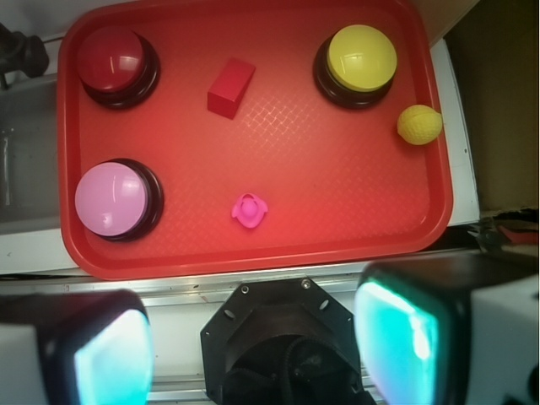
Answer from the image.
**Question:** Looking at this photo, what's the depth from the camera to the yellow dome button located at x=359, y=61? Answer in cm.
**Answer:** 26 centimetres

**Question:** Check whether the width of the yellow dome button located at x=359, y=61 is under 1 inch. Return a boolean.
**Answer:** false

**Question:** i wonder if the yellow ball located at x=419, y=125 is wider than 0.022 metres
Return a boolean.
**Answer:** true

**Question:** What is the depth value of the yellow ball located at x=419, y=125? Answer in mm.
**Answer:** 255 millimetres

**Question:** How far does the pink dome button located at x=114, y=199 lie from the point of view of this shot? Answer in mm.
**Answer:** 254 millimetres

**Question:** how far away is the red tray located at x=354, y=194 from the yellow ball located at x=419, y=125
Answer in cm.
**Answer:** 9 centimetres

